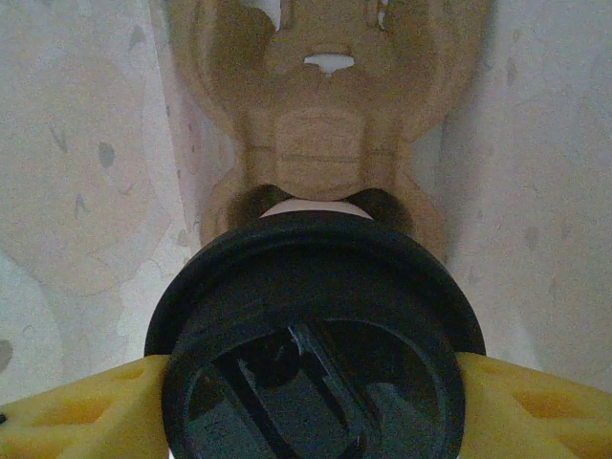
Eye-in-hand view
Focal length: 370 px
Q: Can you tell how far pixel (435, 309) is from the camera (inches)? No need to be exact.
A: around 4 inches
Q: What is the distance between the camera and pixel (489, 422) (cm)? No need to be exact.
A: around 7 centimeters
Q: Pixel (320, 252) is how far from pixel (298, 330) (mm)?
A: around 20 millimeters
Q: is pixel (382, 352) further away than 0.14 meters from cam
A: no
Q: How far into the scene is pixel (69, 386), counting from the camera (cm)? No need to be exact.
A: around 7 centimeters
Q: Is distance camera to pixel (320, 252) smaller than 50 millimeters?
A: no
